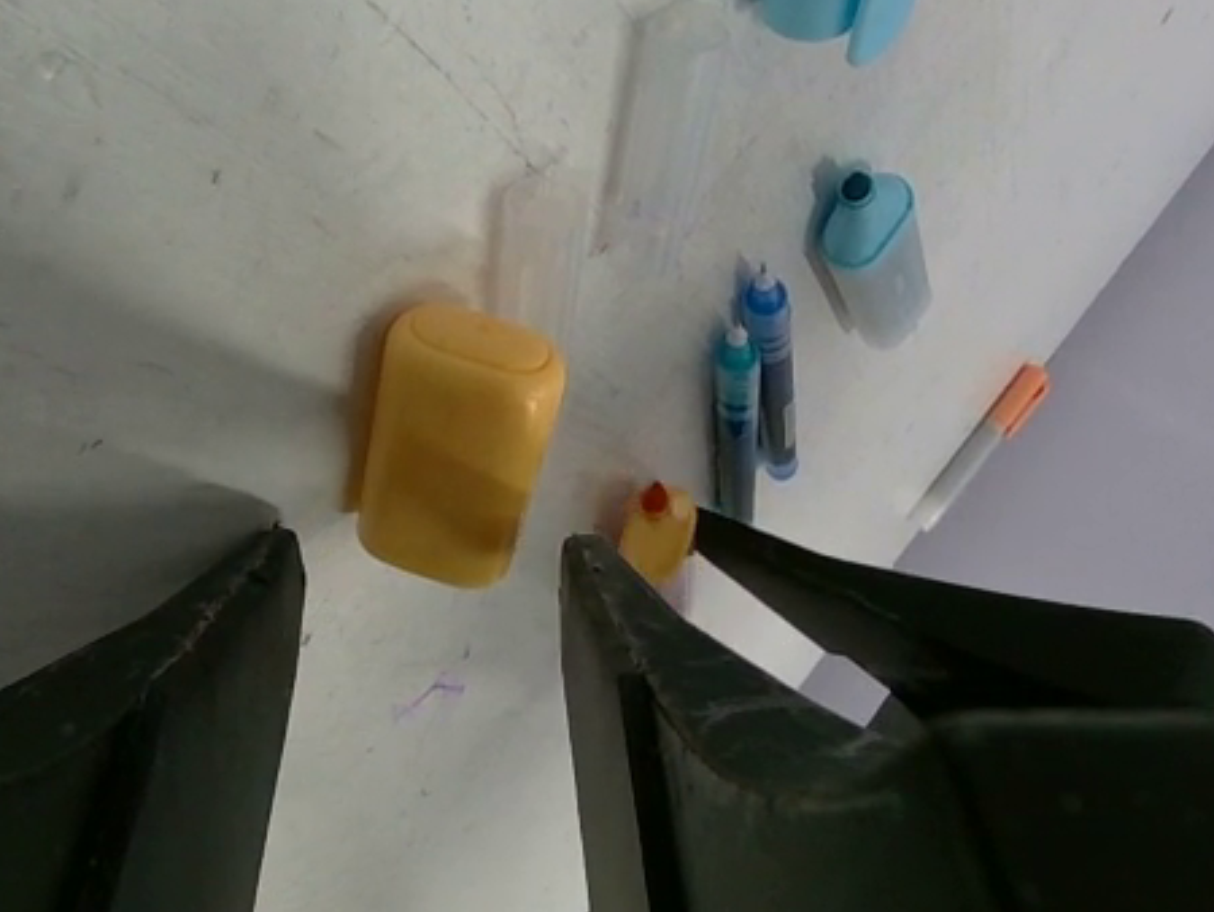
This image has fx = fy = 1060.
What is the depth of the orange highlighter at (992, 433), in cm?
62.0
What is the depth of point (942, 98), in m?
0.243
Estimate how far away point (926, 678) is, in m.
0.234
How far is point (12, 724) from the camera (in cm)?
8.1
